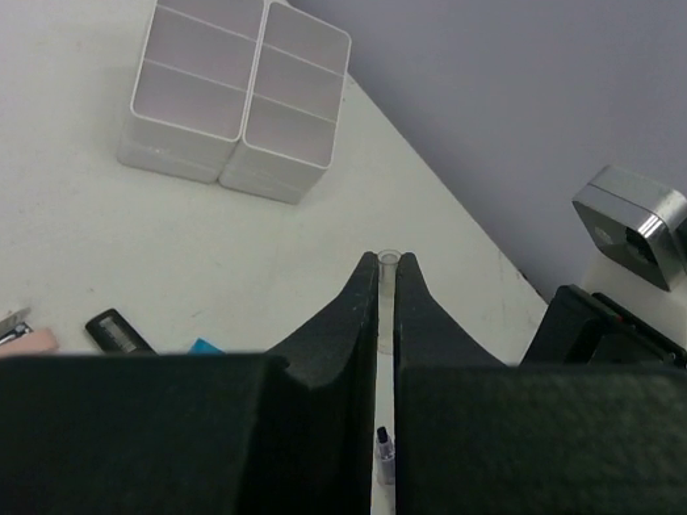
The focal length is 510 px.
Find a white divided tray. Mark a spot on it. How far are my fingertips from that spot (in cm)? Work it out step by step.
Where the fingertips would meet: at (385, 289), depth ≈ 14.8 cm
White divided tray: at (281, 155), depth ≈ 49.5 cm
Ahead = object depth − fingertip depth = 49.5 − 14.8 = 34.7 cm
Right of the fingertips ≈ -12.0 cm
Down from the fingertips ≈ -7.2 cm
Distance = √(ahead² + right² + down²) = √(34.7² + (-12.0)² + (-7.2)²) = 37.4 cm
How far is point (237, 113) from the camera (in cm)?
48.4
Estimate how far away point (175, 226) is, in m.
0.470
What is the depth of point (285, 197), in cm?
55.1
